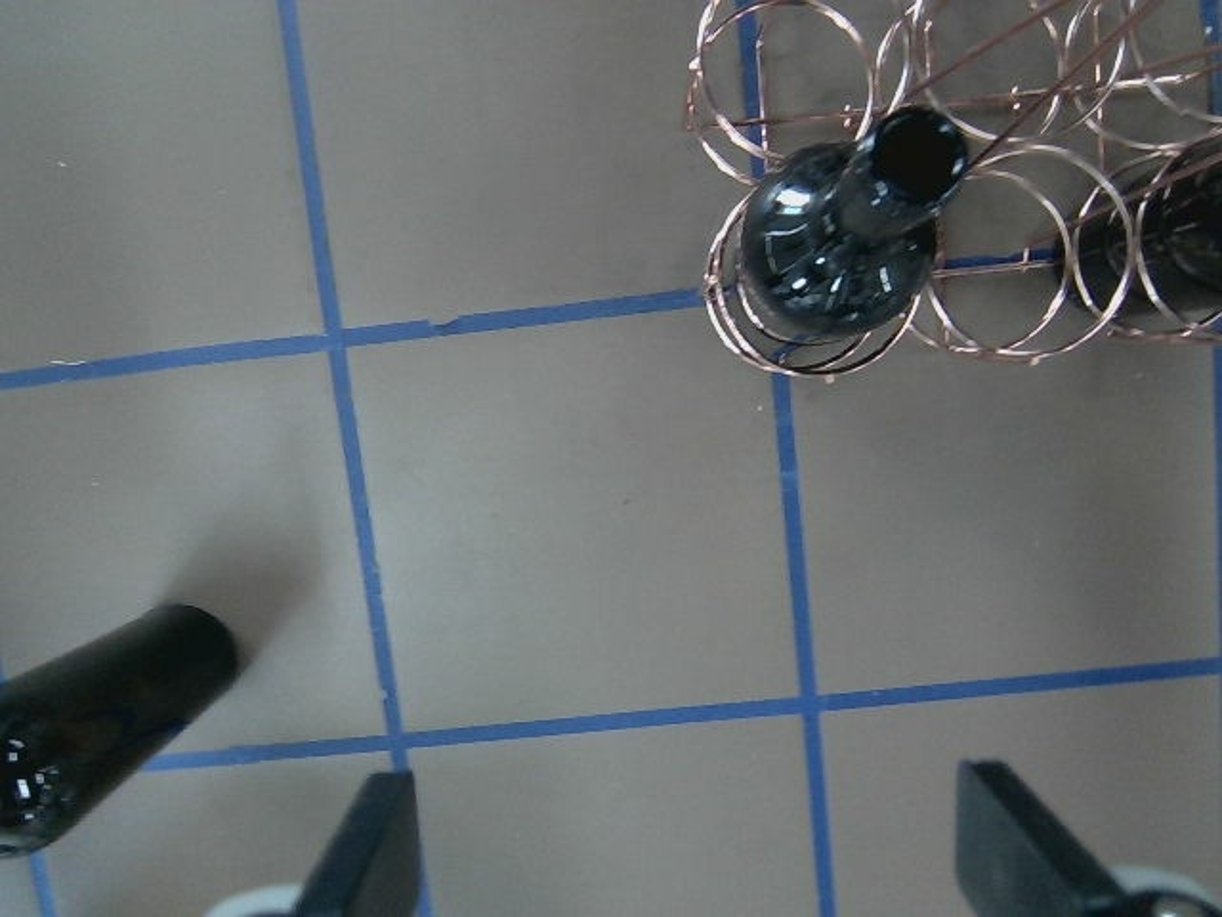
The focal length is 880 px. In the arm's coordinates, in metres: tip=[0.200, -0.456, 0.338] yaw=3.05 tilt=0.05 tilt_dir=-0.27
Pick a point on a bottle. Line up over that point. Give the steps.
Bottle: at (86, 715)
Where the gripper would land: (668, 510)
Gap right in the image ~ -0.259 m
Gap up in the image ~ -0.072 m
Image right, in the arm's axes = (cos(yaw), sin(yaw)) = (cos(3.05), sin(3.05)) = (-0.996, 0.091)
Image up, in the arm's axes = (-sin(yaw), cos(yaw)) = (-0.091, -0.996)
Move = gap right * image right + gap up * image up = -0.259 * (-0.996, 0.091) + (-0.072) * (-0.091, -0.996) = (0.265, 0.048) m
Target = tip + move = (0.200, -0.456) + (0.265, 0.048) = (0.465, -0.408) m
Length of the move = sqrt(0.265**2 + 0.048**2) = 0.269 m
Lined up before the move (within 0.02 m)? 0.269 >= 0.02, so no
